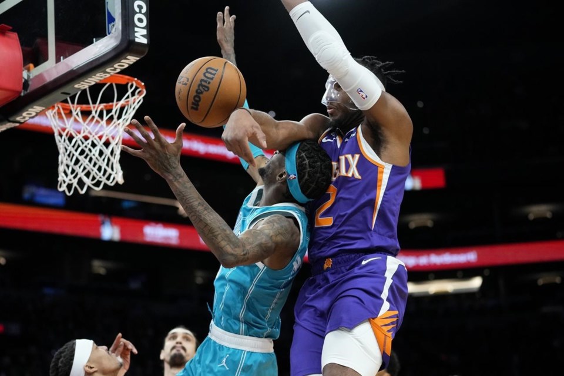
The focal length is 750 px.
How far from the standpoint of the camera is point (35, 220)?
49.8ft

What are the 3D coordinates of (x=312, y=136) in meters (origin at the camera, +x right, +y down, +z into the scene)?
(0.16, -0.26, 3.88)

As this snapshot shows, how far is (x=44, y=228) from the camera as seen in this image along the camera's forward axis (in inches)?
598

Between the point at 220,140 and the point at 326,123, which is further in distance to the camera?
the point at 220,140

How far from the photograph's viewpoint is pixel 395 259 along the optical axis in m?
3.51

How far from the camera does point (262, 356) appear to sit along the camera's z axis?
3832 millimetres

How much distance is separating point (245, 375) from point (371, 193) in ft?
3.71

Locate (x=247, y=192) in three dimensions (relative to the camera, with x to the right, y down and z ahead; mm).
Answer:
(-964, 124, 21109)

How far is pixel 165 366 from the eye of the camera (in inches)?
211

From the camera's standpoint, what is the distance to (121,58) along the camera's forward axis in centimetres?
441

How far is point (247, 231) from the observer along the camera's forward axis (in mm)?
3246

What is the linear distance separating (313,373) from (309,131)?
121 cm

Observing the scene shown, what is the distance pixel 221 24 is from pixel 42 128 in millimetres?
10664

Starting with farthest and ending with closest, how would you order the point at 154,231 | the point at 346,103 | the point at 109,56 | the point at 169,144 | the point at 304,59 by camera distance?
1. the point at 304,59
2. the point at 154,231
3. the point at 109,56
4. the point at 346,103
5. the point at 169,144

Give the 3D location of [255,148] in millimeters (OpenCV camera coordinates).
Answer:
(-158, -236, 4551)

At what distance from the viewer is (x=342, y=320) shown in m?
3.27

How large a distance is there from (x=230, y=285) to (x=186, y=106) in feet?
3.07

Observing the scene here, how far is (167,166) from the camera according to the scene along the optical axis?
2959 millimetres

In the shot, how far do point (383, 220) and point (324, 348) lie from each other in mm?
668

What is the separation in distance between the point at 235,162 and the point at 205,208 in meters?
14.2

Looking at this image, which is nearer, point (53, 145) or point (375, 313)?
point (375, 313)

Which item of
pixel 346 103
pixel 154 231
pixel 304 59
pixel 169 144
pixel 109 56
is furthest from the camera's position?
pixel 304 59
